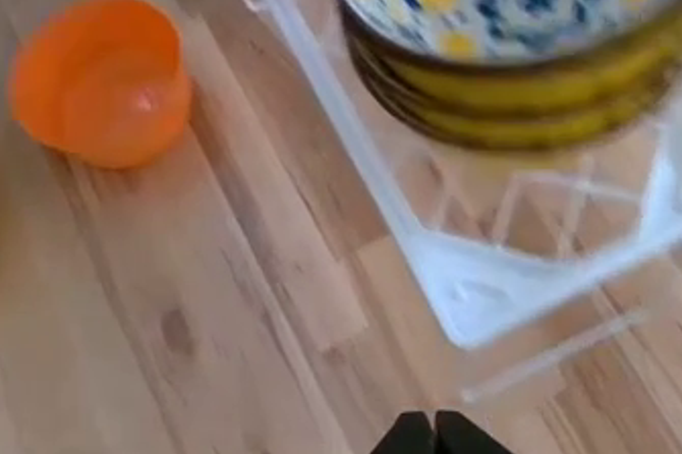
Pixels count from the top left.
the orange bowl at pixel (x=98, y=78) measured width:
11.4 centimeters
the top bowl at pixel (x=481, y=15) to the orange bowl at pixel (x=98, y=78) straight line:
34.9 centimeters
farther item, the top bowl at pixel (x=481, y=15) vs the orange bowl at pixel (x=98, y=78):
the orange bowl
